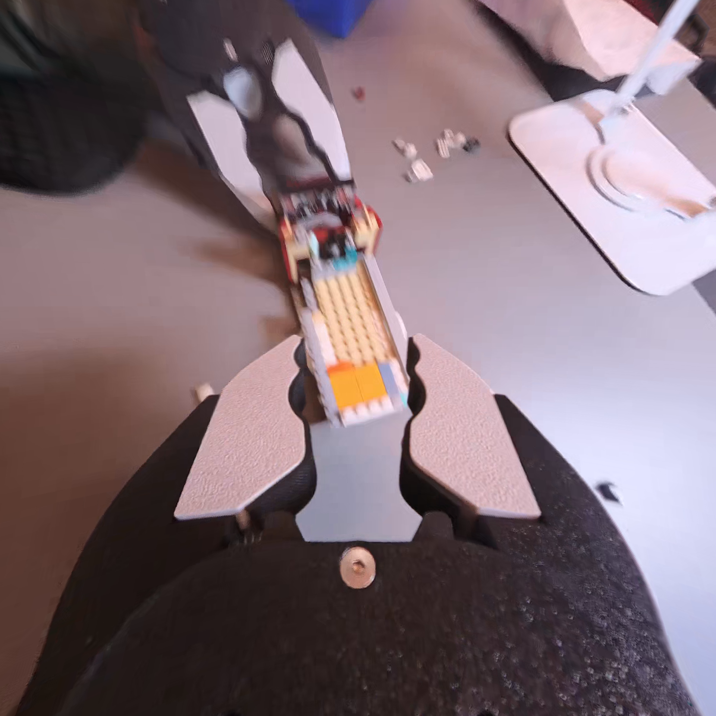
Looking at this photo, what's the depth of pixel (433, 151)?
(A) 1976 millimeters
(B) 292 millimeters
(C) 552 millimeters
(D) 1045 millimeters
(B)
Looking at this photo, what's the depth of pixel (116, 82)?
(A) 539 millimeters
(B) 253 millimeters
(B)
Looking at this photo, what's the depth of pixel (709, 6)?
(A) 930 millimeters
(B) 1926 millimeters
(B)
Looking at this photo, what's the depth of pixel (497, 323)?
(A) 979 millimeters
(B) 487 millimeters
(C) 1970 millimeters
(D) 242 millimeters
(D)
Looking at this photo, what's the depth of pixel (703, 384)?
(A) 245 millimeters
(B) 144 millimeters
(A)
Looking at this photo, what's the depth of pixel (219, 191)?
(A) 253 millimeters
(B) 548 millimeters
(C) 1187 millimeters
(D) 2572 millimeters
(A)
